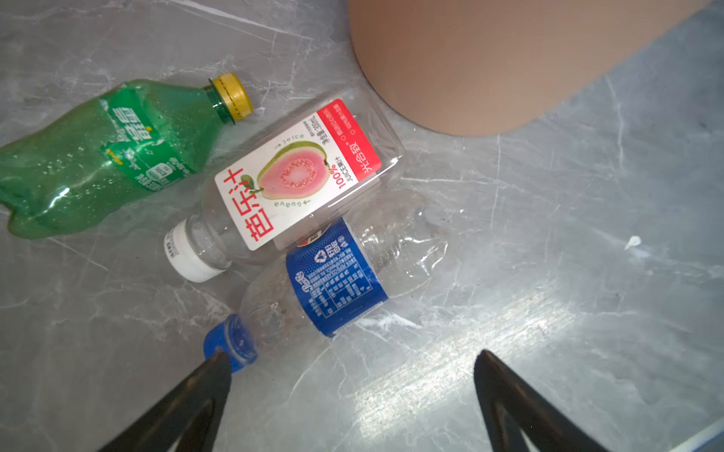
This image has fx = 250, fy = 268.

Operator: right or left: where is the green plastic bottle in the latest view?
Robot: left
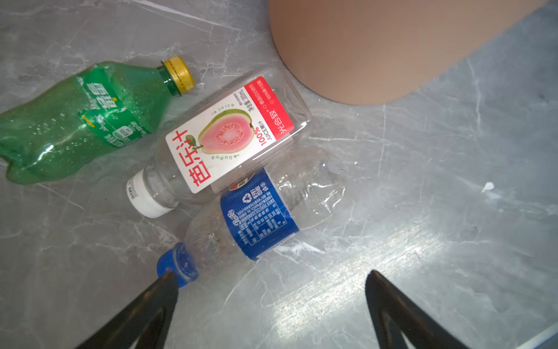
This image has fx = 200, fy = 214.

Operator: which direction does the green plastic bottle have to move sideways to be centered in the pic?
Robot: right
